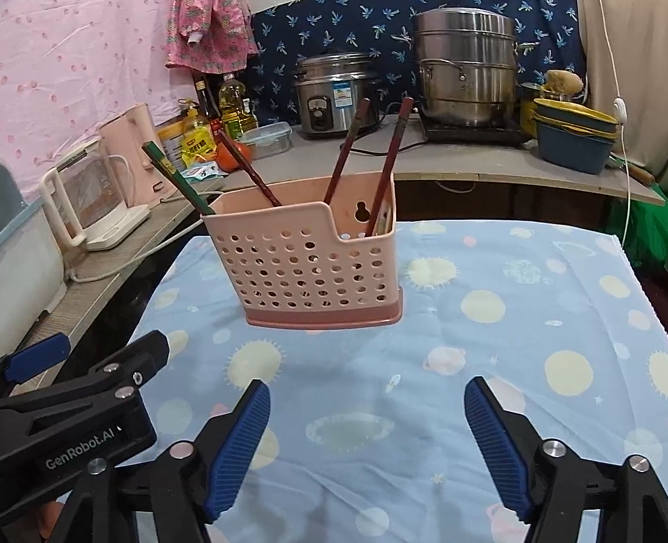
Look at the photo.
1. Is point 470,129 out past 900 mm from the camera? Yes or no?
no
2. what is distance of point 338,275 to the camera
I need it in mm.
About 306 mm from the camera.
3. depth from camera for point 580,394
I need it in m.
0.210 m.
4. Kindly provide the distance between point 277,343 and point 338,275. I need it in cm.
~10.6 cm
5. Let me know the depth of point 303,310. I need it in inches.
The depth is 13.5 in.
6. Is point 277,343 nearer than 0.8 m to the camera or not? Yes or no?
yes
